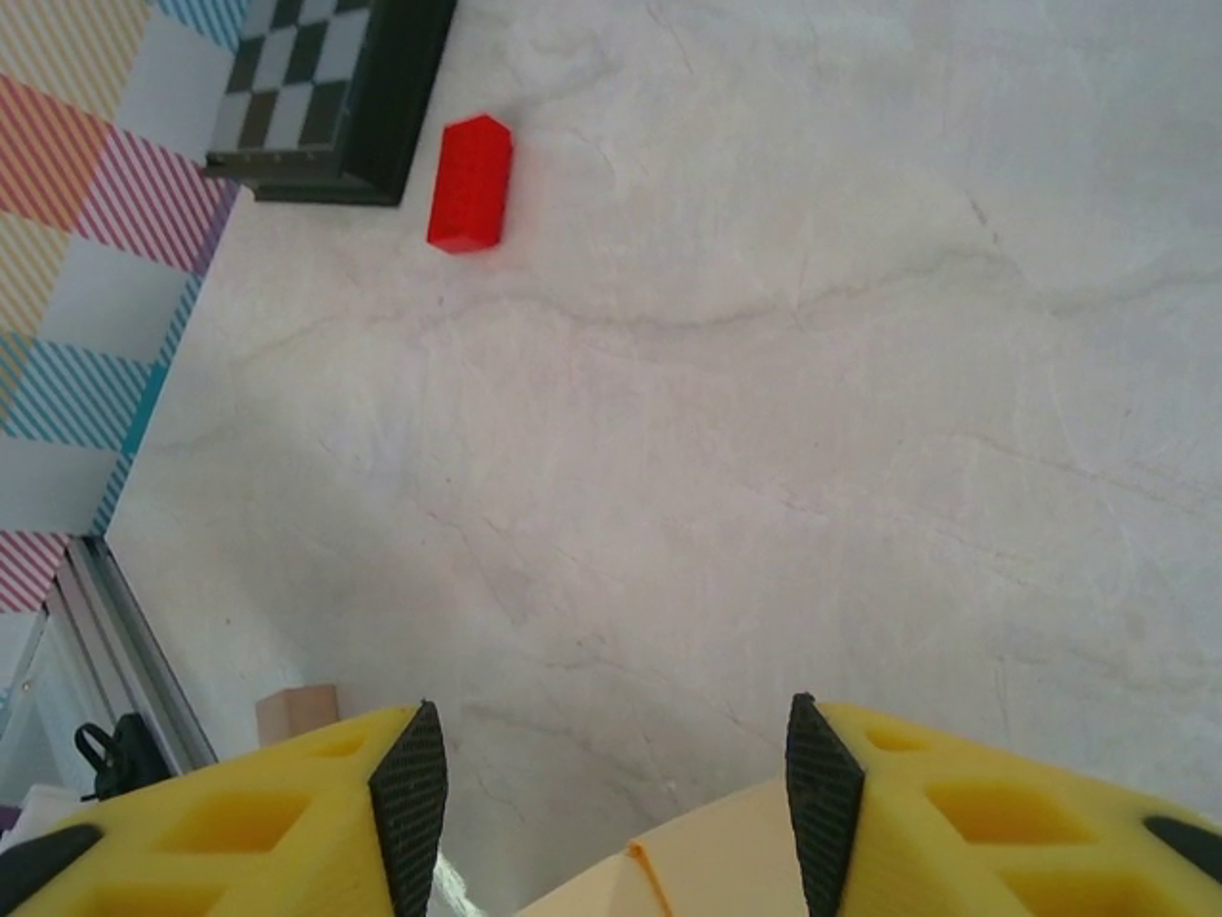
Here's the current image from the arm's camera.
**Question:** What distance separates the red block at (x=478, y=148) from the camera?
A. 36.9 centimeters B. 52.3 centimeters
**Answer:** A

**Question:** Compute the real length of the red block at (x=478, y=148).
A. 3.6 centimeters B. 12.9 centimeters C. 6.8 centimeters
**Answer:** C

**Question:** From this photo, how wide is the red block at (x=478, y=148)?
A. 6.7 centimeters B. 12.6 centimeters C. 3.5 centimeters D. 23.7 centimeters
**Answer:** C

